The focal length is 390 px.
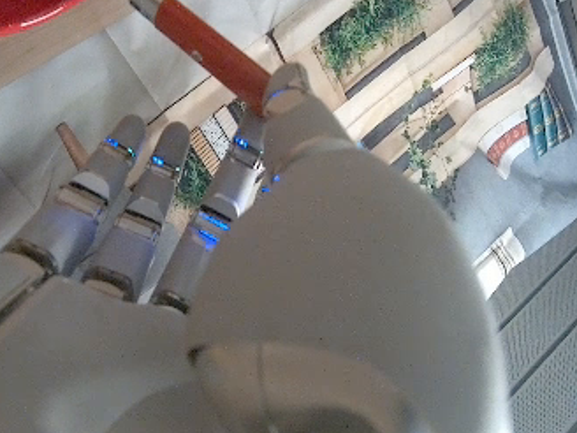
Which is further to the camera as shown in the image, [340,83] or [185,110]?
[340,83]

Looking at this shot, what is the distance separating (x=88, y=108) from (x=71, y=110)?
0.025 m

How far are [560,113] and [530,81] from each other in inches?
5.39

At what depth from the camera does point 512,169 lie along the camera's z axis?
3.302ft

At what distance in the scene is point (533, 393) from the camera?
4.743 ft

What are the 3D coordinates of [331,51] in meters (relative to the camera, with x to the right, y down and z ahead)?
(0.075, -0.288, 0.758)

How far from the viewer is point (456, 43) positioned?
2.915ft

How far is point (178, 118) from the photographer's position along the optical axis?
600 millimetres

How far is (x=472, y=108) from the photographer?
0.946 meters

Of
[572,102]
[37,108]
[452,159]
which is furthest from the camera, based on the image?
[572,102]

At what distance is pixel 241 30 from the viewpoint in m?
0.661

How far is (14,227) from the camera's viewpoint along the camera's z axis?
543 mm

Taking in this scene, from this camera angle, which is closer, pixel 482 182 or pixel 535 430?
pixel 482 182

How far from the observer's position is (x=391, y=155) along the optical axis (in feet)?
2.827

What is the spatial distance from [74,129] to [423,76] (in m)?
0.692

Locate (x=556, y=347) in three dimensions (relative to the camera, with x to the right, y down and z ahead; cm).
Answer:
(95.0, 43.8, 157.0)

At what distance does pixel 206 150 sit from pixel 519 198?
2.493ft

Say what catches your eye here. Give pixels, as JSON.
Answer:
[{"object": "fork", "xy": [180, 16]}]
